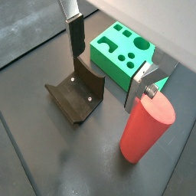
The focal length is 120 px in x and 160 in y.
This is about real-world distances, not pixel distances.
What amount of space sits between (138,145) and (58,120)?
20.3 cm

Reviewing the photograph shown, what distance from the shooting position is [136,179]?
0.255m

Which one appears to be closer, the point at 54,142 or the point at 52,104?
the point at 54,142

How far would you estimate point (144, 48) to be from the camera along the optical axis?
1.359 ft

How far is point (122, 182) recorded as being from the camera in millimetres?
252

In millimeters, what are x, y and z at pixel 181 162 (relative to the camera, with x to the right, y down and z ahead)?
(188, 106, 258)

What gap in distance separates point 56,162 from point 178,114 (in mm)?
332

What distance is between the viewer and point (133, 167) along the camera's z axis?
10.46 inches

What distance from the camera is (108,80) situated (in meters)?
0.375

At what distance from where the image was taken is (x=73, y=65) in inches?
15.83

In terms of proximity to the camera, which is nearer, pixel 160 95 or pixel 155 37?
pixel 155 37

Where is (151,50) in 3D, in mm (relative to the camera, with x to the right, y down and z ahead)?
(170, -109, 365)

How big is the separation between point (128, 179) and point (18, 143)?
26.3 centimetres

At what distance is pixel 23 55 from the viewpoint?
1.383 ft

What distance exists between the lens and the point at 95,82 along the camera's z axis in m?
0.315

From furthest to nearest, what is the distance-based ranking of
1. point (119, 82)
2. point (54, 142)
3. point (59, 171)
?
1. point (119, 82)
2. point (54, 142)
3. point (59, 171)

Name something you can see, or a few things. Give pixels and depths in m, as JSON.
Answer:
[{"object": "board", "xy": [122, 53], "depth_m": 0.356}]

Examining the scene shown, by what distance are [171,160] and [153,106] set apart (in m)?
0.181
